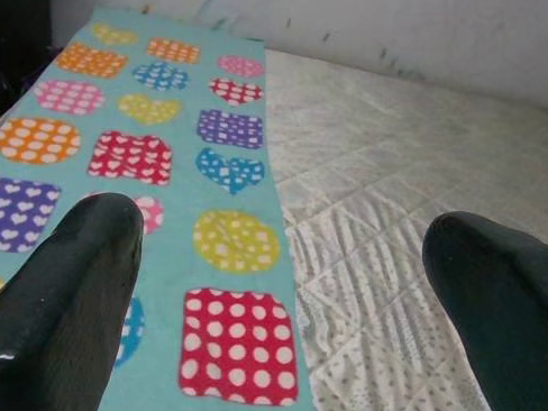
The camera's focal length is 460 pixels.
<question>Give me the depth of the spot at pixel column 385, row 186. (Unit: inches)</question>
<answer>35.3</answer>
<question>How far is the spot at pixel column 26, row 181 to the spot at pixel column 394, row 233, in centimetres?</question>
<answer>58.3</answer>
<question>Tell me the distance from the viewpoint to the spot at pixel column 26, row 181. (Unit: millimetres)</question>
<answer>650</answer>
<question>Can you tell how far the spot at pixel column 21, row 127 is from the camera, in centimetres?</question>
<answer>74.3</answer>
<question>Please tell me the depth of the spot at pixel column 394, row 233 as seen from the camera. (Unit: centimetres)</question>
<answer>78.2</answer>
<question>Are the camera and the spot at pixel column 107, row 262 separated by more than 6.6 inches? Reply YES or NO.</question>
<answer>NO</answer>
